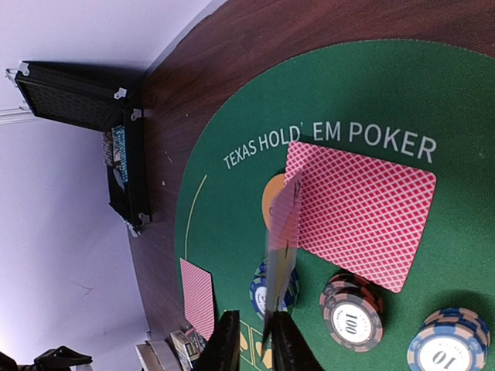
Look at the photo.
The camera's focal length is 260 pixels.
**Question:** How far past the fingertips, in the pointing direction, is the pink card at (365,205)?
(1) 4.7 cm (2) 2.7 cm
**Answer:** 1

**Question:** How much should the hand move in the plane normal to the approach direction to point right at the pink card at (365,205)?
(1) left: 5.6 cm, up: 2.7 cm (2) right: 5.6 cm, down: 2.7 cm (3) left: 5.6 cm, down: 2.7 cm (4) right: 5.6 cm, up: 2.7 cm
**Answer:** 4

